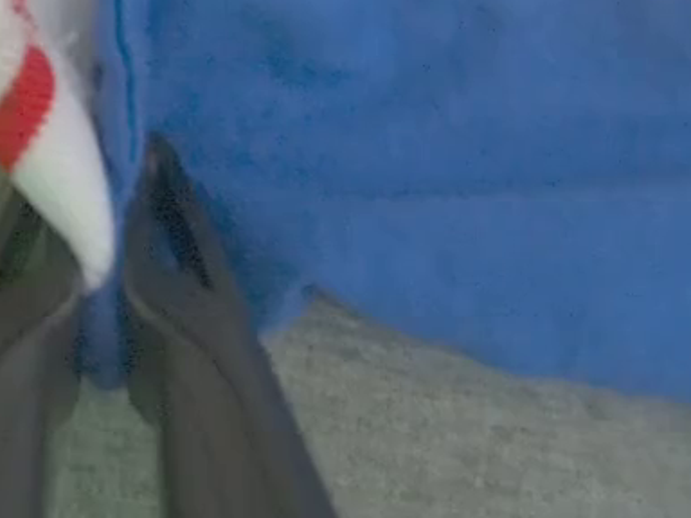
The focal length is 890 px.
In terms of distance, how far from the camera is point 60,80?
3.34 inches

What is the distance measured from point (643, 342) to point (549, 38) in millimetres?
35

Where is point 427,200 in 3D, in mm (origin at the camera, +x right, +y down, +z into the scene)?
(9, -7, 104)

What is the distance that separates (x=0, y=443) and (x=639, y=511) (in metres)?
0.07

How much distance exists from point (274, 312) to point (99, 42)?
35 mm

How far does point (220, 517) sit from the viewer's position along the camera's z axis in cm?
6.6

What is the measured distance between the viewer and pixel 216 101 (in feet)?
0.31

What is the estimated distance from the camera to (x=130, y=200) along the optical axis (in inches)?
3.44

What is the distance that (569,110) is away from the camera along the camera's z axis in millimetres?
108

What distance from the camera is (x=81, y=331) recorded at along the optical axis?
0.263ft

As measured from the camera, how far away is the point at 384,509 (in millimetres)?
103

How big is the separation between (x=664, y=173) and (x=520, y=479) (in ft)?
0.13

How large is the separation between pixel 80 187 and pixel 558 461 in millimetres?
61

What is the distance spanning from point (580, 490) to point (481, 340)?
19 mm

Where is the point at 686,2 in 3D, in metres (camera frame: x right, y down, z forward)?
(0.038, -0.030, 0.112)

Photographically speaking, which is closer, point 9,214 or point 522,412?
point 9,214

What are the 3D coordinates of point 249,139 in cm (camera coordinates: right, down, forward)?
(-1.0, -1.3, 9.6)

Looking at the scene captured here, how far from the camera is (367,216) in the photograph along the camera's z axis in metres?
0.10

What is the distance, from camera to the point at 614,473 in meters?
0.11
